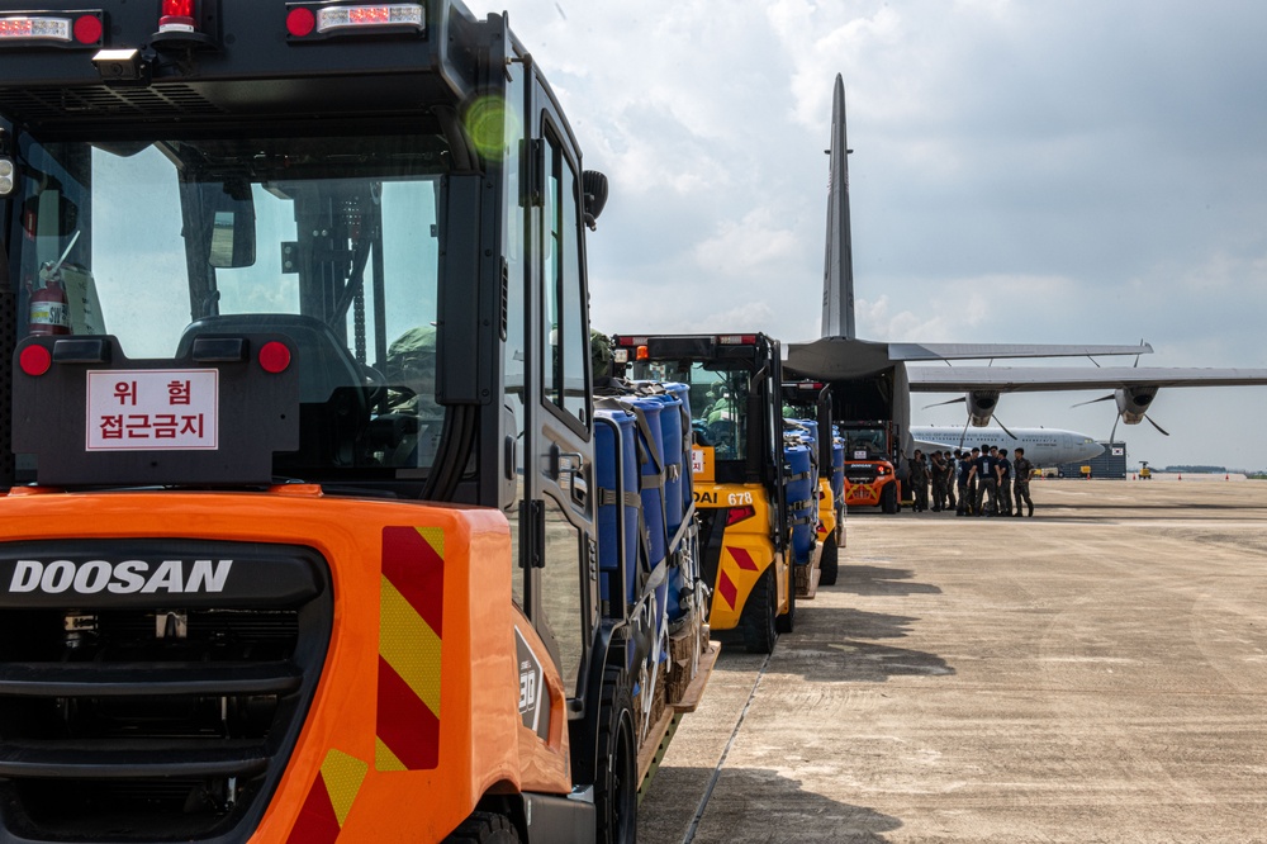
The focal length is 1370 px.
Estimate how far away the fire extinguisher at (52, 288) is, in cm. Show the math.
Endpoints: (76, 228), (65, 334)
Real span ≈ 24.7 cm
Span in the image = sqrt((76 - 65)^2 + (334 - 228)^2) = 107 px
Depth = focal length * real span / span in the image = 1370 * 24.7 / 107 = 316.3 cm
